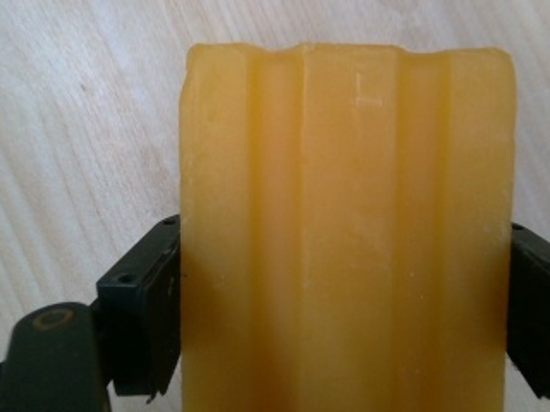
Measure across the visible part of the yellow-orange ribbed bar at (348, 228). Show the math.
Physical size ≈ 6.6 cm
Endpoints: (183, 228), (509, 228)
Size in the image = 509 − 183 = 326 px
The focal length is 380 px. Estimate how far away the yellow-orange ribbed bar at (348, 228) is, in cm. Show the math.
Depth = focal length × physical size / size in the image = 380 × 6.6 / 326 = 7.7 cm
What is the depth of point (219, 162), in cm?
7.2
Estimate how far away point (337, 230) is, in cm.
7.1
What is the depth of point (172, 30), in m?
0.105
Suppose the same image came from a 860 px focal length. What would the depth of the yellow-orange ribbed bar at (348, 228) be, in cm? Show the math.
Depth = focal length × physical size / size in the image = 860 × 6.6 / 326 = 17.4 cm
